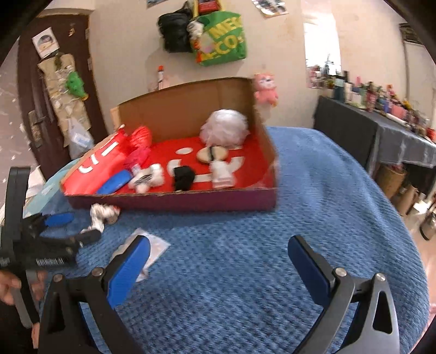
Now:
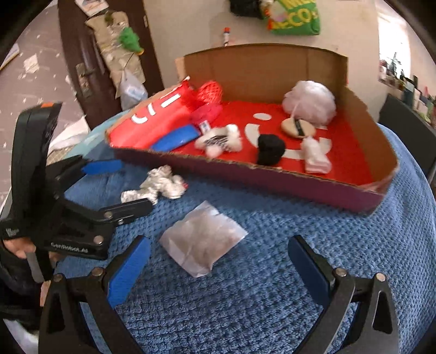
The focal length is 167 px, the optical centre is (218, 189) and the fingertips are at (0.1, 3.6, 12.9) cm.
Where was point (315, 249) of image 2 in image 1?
[225, 246]
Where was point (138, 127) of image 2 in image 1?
[85, 176]
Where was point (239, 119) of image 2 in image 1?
[164, 157]
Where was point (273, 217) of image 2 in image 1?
[188, 229]
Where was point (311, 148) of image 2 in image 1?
[217, 169]
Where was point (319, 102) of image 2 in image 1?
[228, 127]
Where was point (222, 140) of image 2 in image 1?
[147, 178]
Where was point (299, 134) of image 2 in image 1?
[211, 159]
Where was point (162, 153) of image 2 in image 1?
[104, 195]
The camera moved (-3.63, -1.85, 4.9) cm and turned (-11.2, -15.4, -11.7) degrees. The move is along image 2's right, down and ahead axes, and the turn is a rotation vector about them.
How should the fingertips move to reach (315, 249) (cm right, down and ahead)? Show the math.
Match in image 1: (225, 246)
Lens distortion: too large to triangulate
Depth ≈ 11.1 cm
Right of the camera ≈ 7.8 cm
Down from the camera ≈ 4.8 cm
Offset = (right, down, depth) - fingertips = (7.8, 4.8, 11.1) - (0.1, 3.6, 12.9) = (7.7, 1.2, -1.8) cm
Is that point where the fingertips would close? no
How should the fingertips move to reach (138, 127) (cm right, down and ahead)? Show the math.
Match in image 1: (85, 176)
Lens distortion: too large to triangulate
Depth ≈ 26.2 cm
Right of the camera ≈ -14.3 cm
Down from the camera ≈ -11.0 cm
Offset = (right, down, depth) - fingertips = (-14.3, -11.0, 26.2) - (0.1, 3.6, 12.9) = (-14.4, -14.6, 13.3) cm
Is that point where the fingertips would close? no
